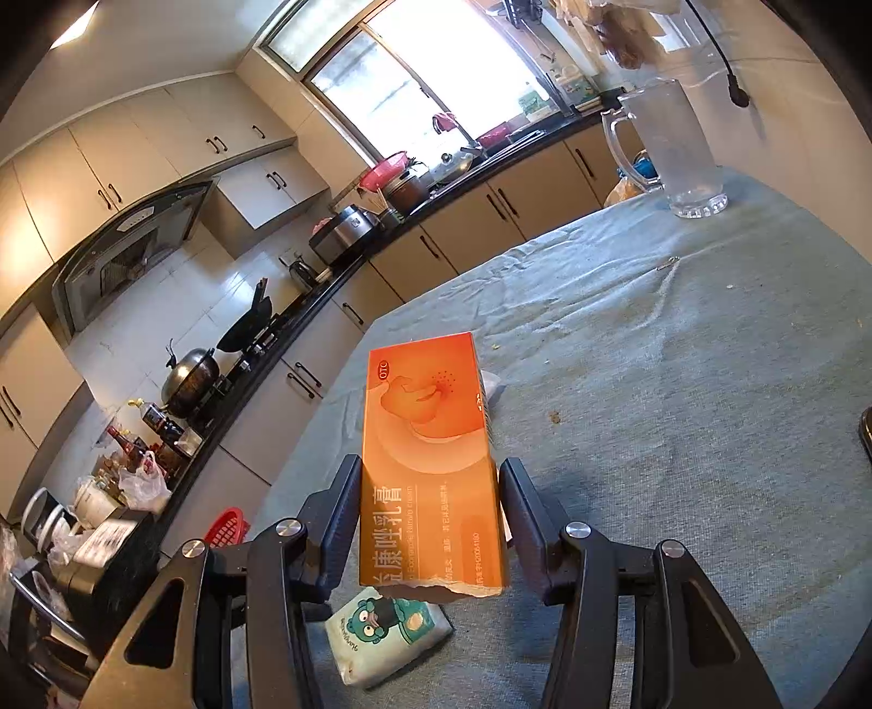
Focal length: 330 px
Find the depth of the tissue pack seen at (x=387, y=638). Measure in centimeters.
Approximately 14.4 centimeters.
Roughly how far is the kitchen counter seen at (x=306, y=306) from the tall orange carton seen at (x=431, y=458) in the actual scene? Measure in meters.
Just about 1.319 meters.
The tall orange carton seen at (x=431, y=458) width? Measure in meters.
The tall orange carton seen at (x=431, y=458): about 0.047 meters.
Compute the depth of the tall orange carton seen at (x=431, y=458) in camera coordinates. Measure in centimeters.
11.4 centimeters or so.
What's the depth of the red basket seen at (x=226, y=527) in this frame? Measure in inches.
Approximately 18.4 inches.
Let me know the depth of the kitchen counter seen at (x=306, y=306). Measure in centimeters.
About 128.8 centimeters.
